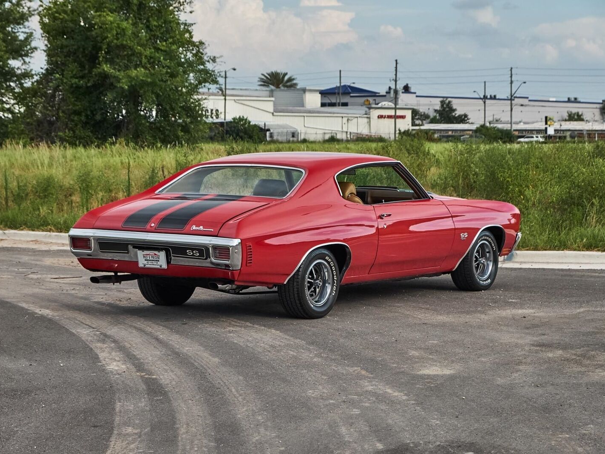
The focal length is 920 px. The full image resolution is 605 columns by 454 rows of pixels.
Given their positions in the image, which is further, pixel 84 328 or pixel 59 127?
pixel 59 127

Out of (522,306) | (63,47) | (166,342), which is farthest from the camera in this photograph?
(63,47)

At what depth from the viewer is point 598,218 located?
1497 cm

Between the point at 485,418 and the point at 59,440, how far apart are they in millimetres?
2315

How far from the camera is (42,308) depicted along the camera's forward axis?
8.81 m

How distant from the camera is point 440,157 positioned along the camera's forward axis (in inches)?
886

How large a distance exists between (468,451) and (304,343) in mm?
2794

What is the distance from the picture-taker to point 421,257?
9219mm

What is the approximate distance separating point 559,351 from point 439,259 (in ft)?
8.69

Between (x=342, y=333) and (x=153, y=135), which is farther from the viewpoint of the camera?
(x=153, y=135)

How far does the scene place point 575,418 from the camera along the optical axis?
5.17 m

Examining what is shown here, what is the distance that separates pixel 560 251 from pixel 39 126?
124 feet

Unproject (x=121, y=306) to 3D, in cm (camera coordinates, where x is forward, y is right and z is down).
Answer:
(914, -181, 79)

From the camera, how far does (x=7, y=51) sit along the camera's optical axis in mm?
49987

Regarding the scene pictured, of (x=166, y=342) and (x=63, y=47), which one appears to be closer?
(x=166, y=342)

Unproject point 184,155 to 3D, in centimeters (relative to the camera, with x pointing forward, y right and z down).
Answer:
(2134, -274, -165)

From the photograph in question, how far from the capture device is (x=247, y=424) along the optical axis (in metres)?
5.01

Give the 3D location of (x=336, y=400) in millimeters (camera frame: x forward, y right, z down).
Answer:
(5517, 204, 1042)

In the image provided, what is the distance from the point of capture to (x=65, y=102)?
45.7 m

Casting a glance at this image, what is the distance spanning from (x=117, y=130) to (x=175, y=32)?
5.74 m

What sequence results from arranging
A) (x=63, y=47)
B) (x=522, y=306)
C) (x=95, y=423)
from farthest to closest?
(x=63, y=47)
(x=522, y=306)
(x=95, y=423)

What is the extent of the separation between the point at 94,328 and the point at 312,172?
2.39 meters

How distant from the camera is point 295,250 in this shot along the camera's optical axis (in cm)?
783
